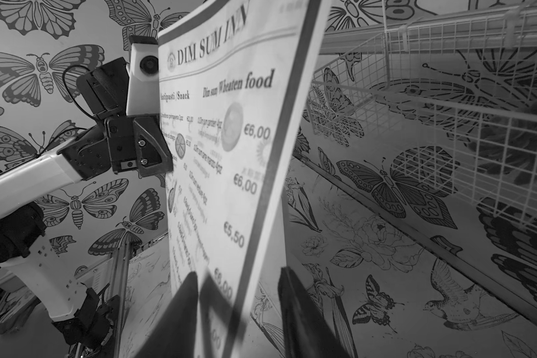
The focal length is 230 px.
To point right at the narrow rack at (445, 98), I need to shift 30.3 centimeters to the right and 1.0 centimeters up.
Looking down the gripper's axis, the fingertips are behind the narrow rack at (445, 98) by 27.4 centimeters.
